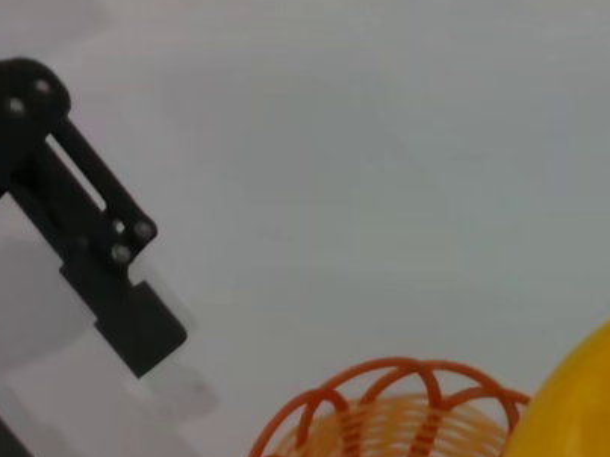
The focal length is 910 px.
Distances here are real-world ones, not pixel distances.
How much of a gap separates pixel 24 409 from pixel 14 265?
2.11 inches

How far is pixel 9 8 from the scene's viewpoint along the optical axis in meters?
0.387

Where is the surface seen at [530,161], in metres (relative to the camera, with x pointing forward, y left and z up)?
(0.397, -0.098, 0.029)

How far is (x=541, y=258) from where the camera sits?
0.361 m

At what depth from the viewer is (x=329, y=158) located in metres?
0.372

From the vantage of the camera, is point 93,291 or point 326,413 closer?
point 93,291

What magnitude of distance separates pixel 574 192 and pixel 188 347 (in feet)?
0.607

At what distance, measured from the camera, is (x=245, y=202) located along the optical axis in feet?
1.140

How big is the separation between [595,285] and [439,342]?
0.078 meters

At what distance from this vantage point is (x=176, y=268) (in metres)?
0.322

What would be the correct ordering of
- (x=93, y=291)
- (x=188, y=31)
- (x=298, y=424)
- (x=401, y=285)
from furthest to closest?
1. (x=188, y=31)
2. (x=401, y=285)
3. (x=298, y=424)
4. (x=93, y=291)

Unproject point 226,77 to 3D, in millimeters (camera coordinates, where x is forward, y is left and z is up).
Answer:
(389, 33, 63)

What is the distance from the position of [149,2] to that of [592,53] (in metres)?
0.217

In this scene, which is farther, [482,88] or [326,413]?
[482,88]

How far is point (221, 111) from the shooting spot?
376mm

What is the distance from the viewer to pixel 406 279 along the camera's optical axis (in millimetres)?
340

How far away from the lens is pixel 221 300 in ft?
1.040

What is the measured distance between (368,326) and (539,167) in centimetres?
12.4

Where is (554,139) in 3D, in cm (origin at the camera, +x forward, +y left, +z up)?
(40.9, -11.2, 4.0)

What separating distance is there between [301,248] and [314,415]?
90mm

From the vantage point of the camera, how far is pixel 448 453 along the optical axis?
278 mm

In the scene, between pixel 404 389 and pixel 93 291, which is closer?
pixel 93 291

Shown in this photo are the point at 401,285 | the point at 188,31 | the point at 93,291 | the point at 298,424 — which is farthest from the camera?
the point at 188,31
